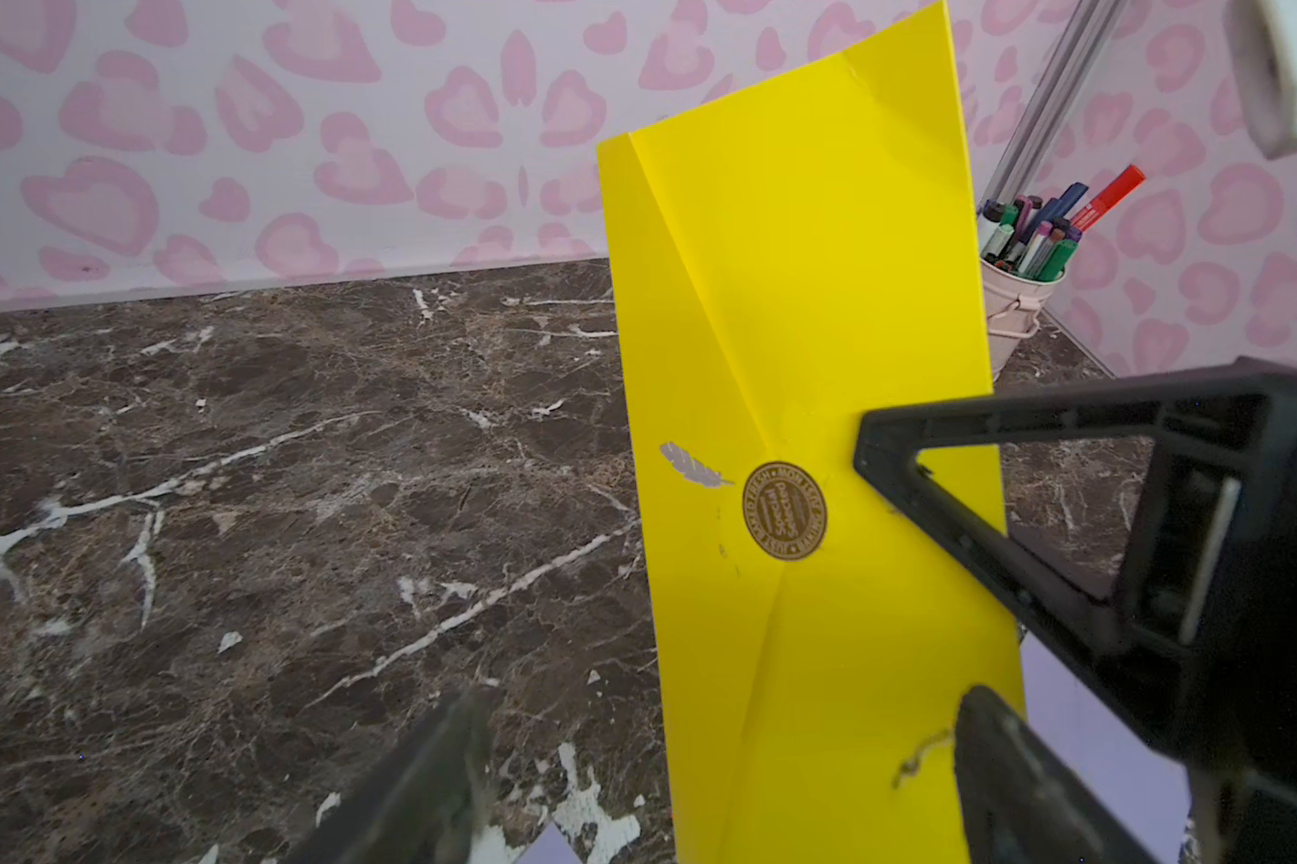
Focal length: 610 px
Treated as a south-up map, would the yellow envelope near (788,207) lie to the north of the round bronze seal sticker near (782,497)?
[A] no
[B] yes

A

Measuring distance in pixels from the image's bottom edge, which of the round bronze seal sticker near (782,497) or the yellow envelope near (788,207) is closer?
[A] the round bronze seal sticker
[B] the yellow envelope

A

